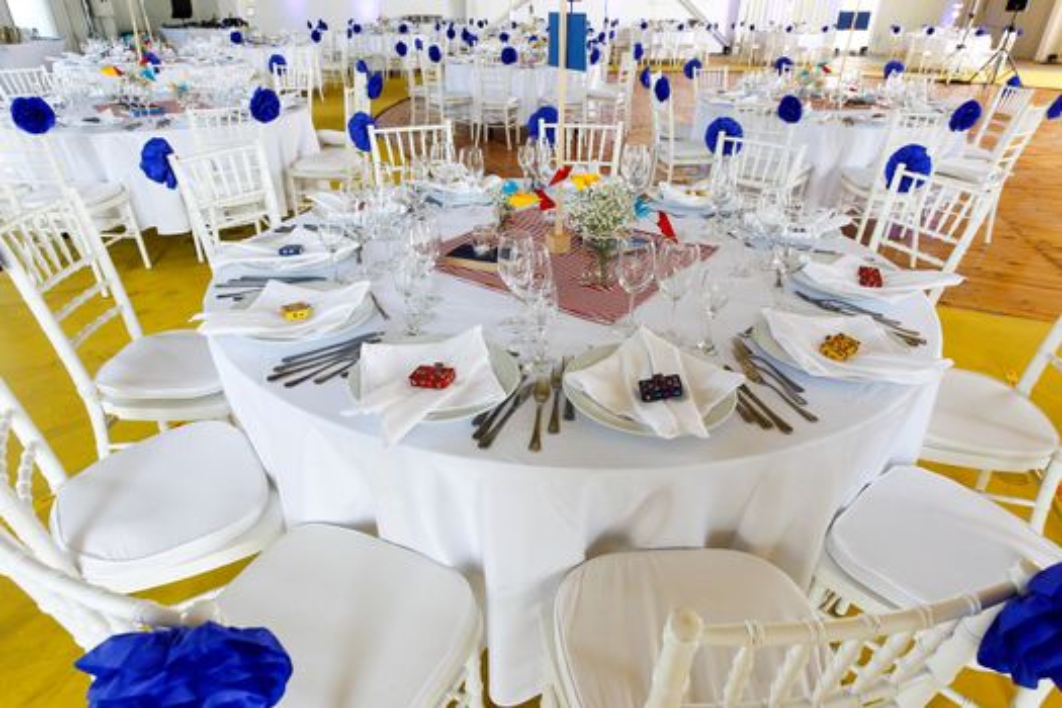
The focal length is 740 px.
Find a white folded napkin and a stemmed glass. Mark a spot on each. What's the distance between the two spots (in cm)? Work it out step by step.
White folded napkin: at (860, 365), depth ≈ 132.1 cm
Stemmed glass: at (674, 276), depth ≈ 146.3 cm
Gap across the image ≈ 34.9 cm
Depth gap = 146.3 - 132.1 = 14.2 cm
Total distance = √(gap across the image² + depth gap²) = √(34.9² + 14.2²) = 37.7 cm
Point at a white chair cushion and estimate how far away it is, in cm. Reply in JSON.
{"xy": [162, 500], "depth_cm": 146.0}
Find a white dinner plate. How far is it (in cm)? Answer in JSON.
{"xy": [620, 419], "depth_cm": 120.5}
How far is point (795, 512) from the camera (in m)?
1.282
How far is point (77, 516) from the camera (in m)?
1.428
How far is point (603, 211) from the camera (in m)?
1.660
